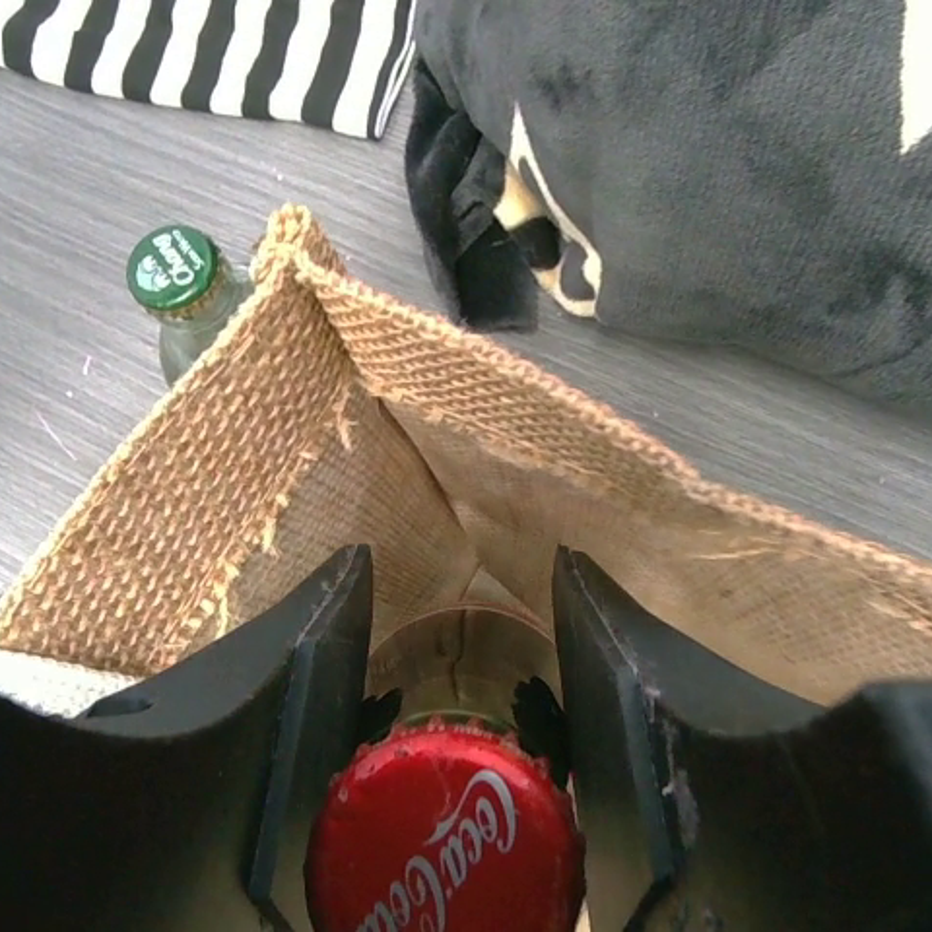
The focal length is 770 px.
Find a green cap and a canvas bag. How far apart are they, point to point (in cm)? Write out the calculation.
Green cap: pixel (175, 261), depth ≈ 21.3 cm
Canvas bag: pixel (342, 418), depth ≈ 13.0 cm
Gap across the image ≈ 7.9 cm
Depth gap = 21.3 - 13.0 = 8.3 cm
Distance = sqrt(gap across the image^2 + depth gap^2) = sqrt(7.9^2 + 8.3^2) = 11.5 cm
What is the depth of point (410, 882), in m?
0.084
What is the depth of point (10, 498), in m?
0.386
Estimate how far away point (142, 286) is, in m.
0.213
